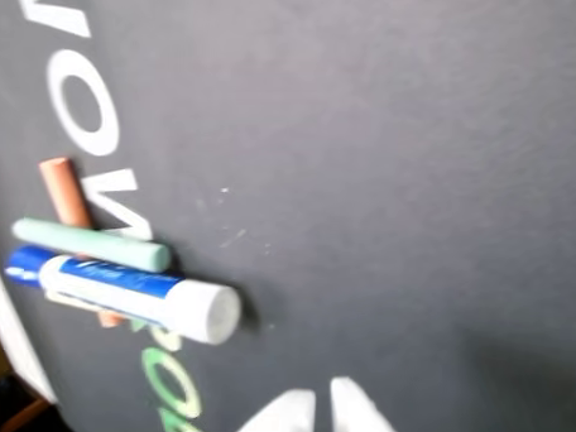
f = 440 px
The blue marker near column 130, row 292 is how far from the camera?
0.156 metres.
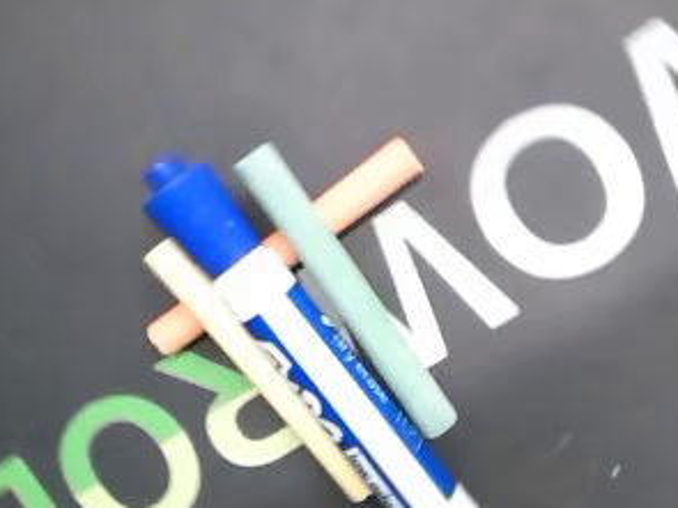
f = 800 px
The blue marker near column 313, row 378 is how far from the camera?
0.180 metres.
